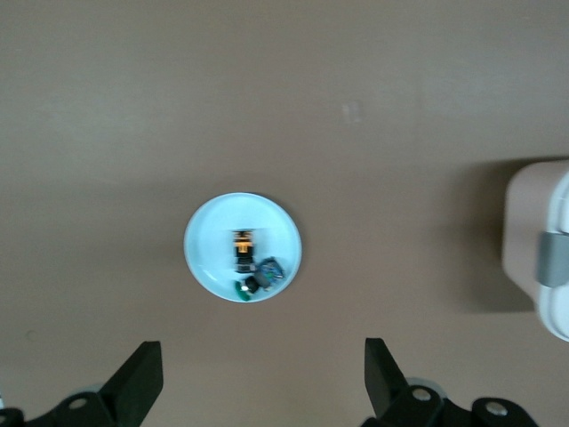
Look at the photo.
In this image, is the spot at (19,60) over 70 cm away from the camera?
No

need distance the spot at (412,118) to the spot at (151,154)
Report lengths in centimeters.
40.2 cm

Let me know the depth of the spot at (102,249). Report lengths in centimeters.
58.1 cm

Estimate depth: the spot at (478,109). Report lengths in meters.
0.500 m

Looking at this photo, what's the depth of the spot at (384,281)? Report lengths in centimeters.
57.0 cm

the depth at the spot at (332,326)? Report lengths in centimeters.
59.4 cm

